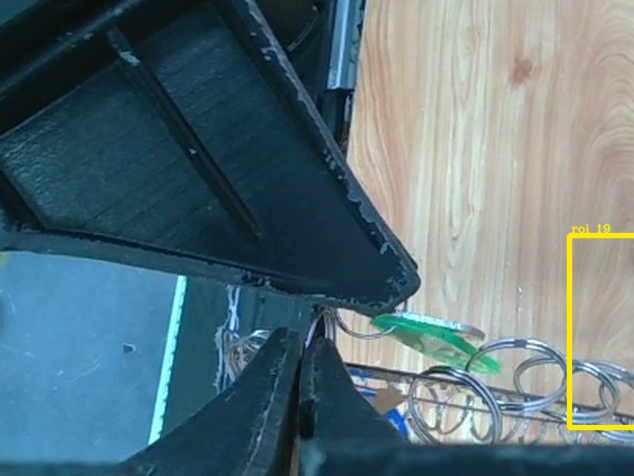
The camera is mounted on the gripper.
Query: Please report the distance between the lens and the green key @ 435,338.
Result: I'd estimate 6.2 inches.
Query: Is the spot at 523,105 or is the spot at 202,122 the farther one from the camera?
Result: Farther: the spot at 523,105
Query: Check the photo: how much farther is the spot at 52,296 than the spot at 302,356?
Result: My estimate is 18.3 inches.
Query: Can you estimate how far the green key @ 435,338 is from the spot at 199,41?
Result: ~3.3 inches
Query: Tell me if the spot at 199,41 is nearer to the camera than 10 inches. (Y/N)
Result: Y
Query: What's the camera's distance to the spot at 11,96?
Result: I'd estimate 4.6 inches.
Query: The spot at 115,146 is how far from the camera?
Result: I'd estimate 5.2 inches.
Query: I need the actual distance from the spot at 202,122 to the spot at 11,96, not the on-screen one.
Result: roughly 1.4 inches
